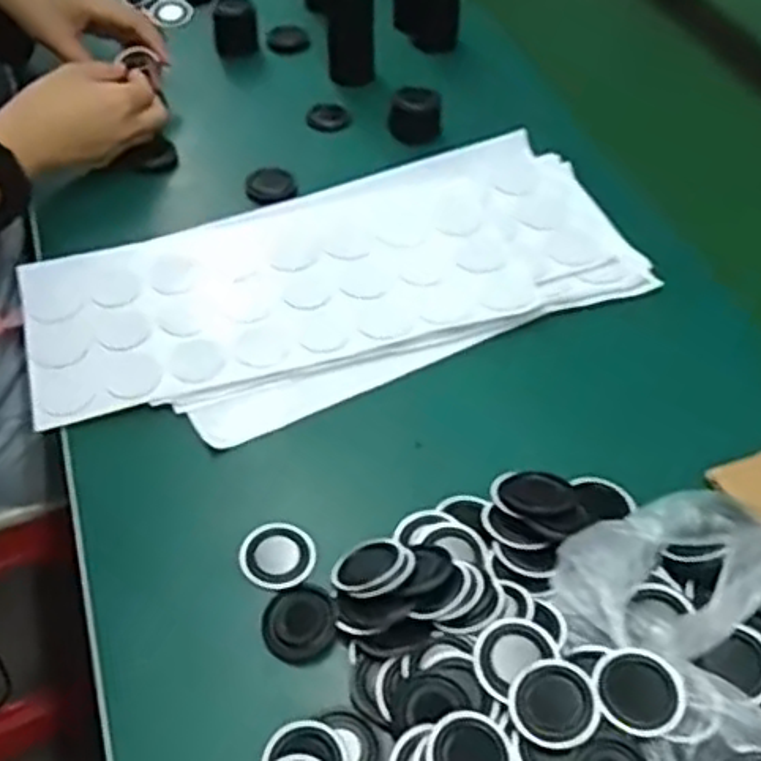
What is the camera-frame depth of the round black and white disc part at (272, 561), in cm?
47.9
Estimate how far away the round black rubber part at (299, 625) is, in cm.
44.9
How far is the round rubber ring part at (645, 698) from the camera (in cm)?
40.2
